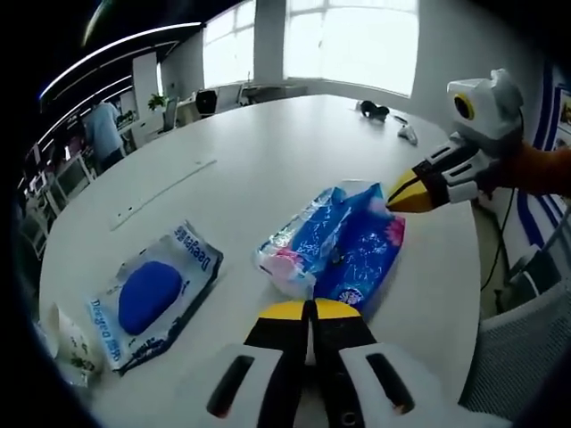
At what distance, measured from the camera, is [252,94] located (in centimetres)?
223.9

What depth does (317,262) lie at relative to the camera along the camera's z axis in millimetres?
142

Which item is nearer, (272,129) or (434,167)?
(434,167)

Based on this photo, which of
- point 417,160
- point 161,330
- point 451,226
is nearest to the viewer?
point 161,330

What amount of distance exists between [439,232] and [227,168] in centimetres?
41.9

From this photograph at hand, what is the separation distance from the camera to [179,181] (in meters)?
0.337

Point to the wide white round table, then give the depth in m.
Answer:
(294,152), 0.426 m

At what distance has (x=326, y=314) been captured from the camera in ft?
0.280

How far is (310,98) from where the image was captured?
1.211 meters

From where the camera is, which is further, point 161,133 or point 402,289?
point 161,133

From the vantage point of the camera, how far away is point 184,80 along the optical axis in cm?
314.1

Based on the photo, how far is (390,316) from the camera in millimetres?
161

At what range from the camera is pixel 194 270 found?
0.181 metres

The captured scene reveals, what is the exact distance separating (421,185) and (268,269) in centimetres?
15.9

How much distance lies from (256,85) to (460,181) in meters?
3.036

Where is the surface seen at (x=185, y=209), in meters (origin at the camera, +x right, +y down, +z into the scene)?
(-0.196, -0.016, 0.270)

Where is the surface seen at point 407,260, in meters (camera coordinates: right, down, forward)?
(0.133, 0.053, 0.211)

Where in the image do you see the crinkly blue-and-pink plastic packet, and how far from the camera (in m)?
(335, 242), 0.157 m

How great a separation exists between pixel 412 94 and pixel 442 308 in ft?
6.991
